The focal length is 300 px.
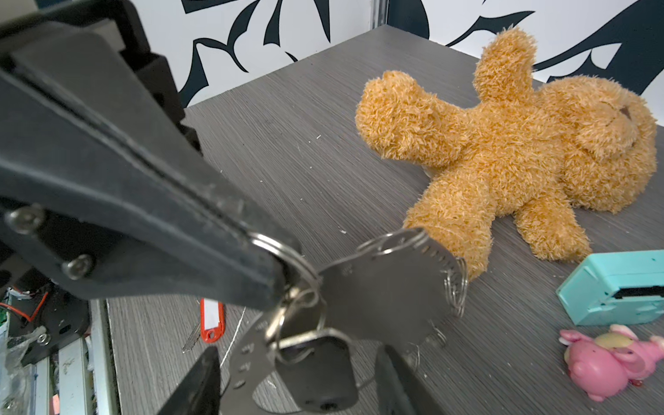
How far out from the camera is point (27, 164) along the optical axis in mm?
51

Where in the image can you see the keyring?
[268,243]

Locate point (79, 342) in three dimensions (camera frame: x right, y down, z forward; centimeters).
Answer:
(-25.1, 12.6, 27.5)

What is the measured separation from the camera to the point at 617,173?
317 mm

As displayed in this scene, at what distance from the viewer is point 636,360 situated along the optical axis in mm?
235

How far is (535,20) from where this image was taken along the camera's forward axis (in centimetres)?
53.8

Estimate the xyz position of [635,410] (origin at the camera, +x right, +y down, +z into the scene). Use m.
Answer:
(0.218, 0.137, 0.249)

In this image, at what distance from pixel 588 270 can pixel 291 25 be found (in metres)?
0.662

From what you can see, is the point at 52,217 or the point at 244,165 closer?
the point at 52,217

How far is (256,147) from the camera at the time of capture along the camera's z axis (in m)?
0.455

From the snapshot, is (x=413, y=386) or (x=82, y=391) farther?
(x=82, y=391)

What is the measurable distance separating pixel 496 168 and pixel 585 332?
0.483 ft

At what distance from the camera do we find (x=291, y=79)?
59.0 cm

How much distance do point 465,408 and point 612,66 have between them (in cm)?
53.4

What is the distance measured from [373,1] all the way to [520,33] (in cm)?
55.1

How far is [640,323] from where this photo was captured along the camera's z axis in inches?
11.11

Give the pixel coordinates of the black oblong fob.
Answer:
(320, 375)

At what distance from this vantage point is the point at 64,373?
0.259 m
